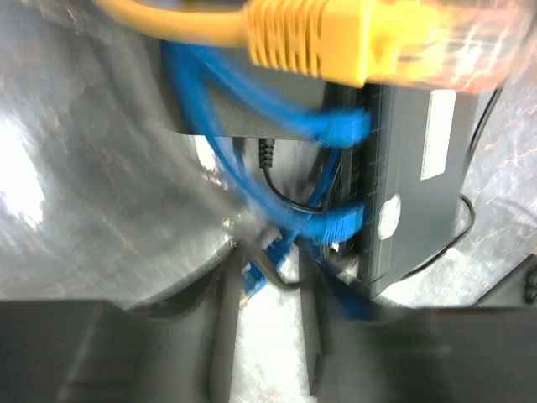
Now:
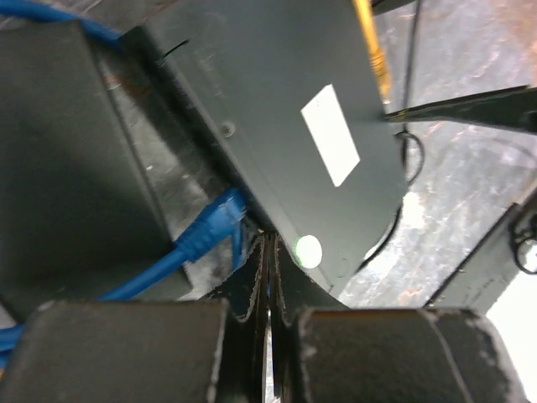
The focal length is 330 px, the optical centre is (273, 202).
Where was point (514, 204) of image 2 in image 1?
[531, 255]
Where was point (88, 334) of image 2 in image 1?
on the gripper
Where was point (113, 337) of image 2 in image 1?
on the gripper
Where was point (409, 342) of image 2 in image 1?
on the gripper
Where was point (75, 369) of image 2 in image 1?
on the gripper
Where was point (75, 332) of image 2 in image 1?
on the gripper
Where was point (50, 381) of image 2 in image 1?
on the gripper
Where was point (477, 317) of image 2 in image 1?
on the gripper
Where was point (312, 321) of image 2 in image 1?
on the gripper
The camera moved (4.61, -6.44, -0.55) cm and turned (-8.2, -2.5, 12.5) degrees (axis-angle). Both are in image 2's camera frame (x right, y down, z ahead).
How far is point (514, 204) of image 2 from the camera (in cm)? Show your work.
Match in image 1: (531, 255)
Lens distortion: small
Without the rotation = (531, 255) rotated by (8.2, 2.5, -12.5) degrees = (555, 148)
Shift in y = 148 - 204 = -56 px
Pixels from centre = 148 - 202 = -54 px
Depth = (focal length * move down - pixels from centre * move ahead) / shift = (330 * (-6.44) - (-54) * (-0.55)) / (-56) = (-2125.2 - 29.7) / (-56) = -2154.9 / (-56) = 38.5 cm
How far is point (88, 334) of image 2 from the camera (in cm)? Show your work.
Match in image 1: it moves with the camera, so can't triangulate
Depth by eye: about 3.2 cm
